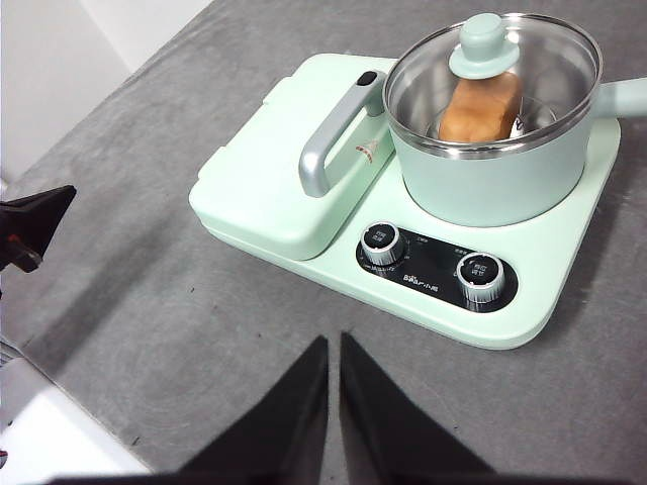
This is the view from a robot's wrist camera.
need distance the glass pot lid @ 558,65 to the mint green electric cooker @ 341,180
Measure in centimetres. roughly 19.6 centimetres
